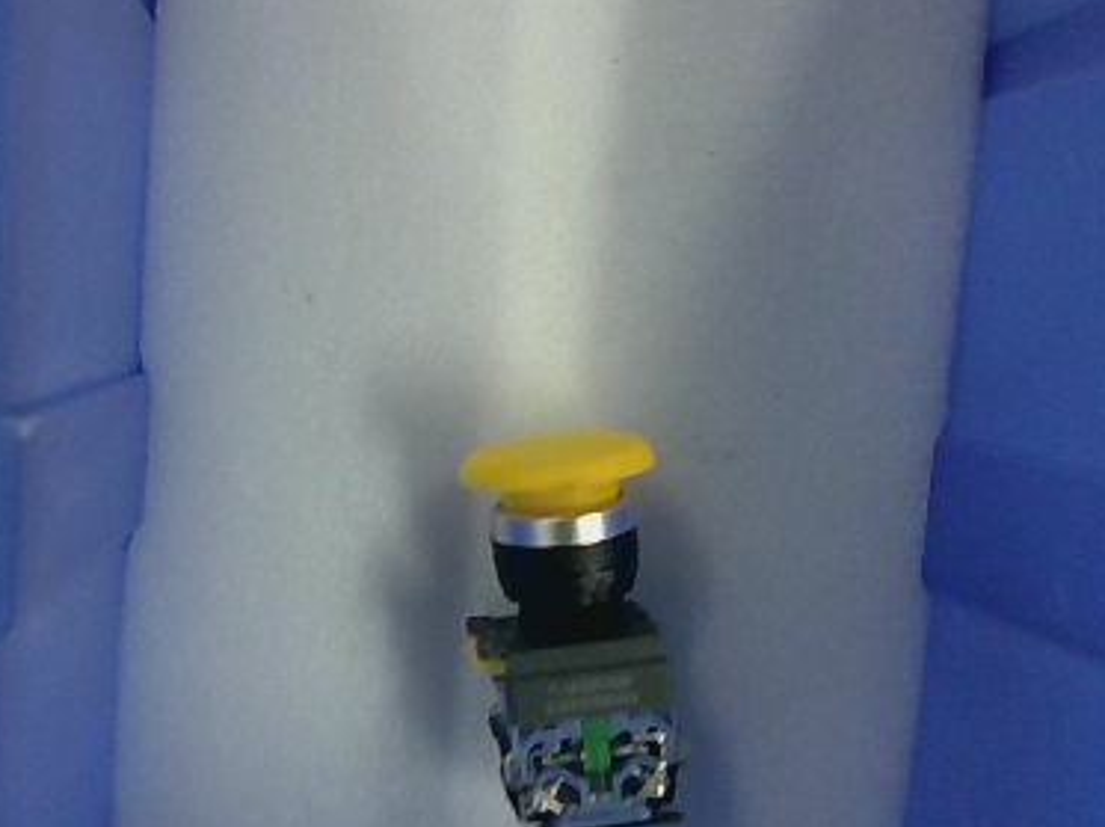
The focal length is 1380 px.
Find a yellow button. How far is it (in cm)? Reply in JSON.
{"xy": [549, 475], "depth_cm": 26.2}
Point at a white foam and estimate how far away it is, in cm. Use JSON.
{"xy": [567, 66], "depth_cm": 28.7}
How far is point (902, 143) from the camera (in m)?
0.294
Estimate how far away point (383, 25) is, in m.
0.283
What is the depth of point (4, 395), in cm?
18.2
